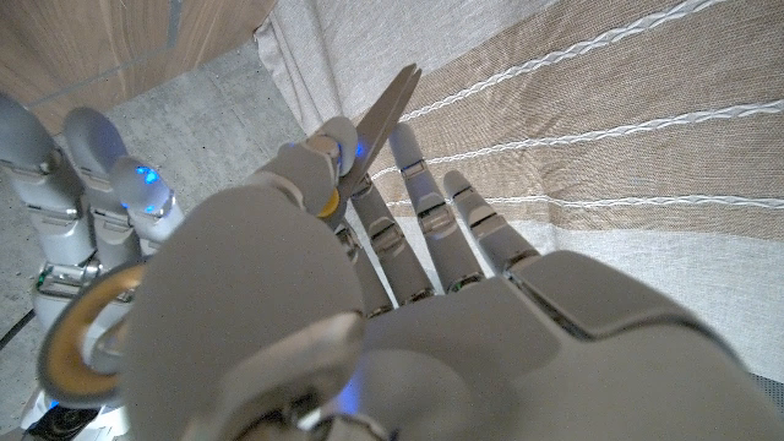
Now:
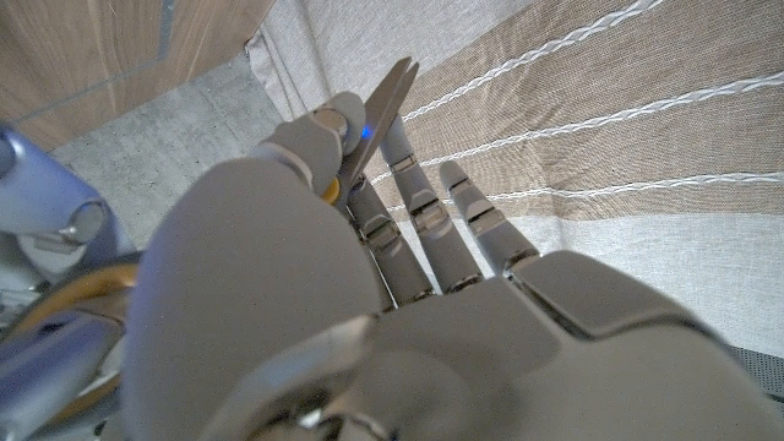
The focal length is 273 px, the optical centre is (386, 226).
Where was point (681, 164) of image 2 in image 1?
[675, 183]
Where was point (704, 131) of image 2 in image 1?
[699, 153]
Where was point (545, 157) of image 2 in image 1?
[543, 165]
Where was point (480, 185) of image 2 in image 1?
[480, 188]
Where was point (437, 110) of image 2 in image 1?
[440, 111]
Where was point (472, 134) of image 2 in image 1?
[473, 136]
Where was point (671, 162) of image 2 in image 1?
[666, 180]
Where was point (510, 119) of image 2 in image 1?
[510, 125]
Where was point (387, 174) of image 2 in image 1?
[391, 169]
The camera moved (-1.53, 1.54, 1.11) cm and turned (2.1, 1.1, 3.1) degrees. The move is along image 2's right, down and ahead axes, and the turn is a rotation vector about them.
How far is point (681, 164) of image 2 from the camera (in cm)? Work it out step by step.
In image 1: (675, 183)
Lens distortion: small
Without the rotation = (675, 183) rotated by (-2.1, -1.1, -3.1) degrees = (660, 179)
Shift in x = 660 − 681 = -21 px
Pixels from centre = 660 − 386 = 274 px
Depth = (focal length × move right − pixels from centre × move ahead) / shift = (273 × (-1.53) − 274 × 1.11) / (-21) = (-417.69 − 304.14) / (-21) = -721.83 / (-21) = 34.4 cm
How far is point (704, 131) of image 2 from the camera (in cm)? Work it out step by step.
In image 1: (699, 153)
Lens distortion: small, but non-square pixels can throw off triangulation
Depth by eye ≈ 31.9 cm
